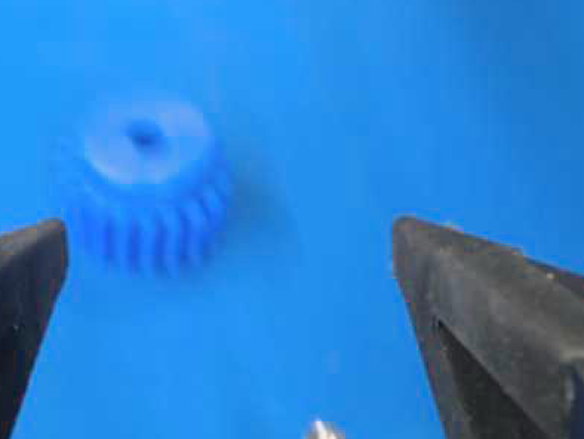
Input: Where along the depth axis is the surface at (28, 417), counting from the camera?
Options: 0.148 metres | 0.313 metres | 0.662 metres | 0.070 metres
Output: 0.313 metres
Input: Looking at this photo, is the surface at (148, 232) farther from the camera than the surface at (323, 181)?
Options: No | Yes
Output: No
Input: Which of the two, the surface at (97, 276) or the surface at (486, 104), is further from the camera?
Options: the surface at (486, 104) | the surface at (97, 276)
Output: the surface at (486, 104)
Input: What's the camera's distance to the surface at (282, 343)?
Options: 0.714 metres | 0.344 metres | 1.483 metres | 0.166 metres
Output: 0.344 metres
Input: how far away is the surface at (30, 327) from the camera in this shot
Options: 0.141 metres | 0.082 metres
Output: 0.141 metres
